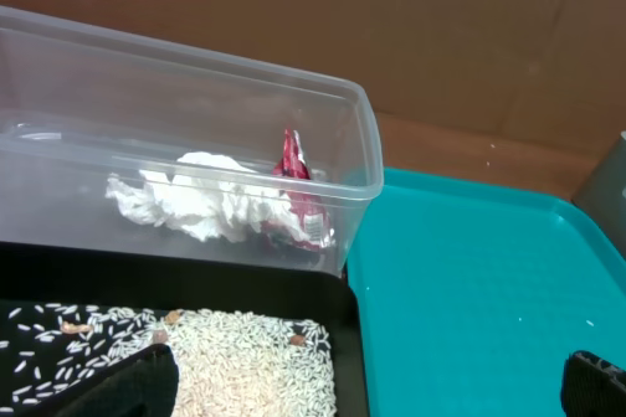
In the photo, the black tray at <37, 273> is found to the left of the gripper.
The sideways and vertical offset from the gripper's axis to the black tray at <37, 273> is 19.6 cm left and 5.7 cm down.
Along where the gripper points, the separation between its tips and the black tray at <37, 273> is 12.7 cm.
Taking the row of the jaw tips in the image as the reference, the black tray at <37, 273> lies above it.
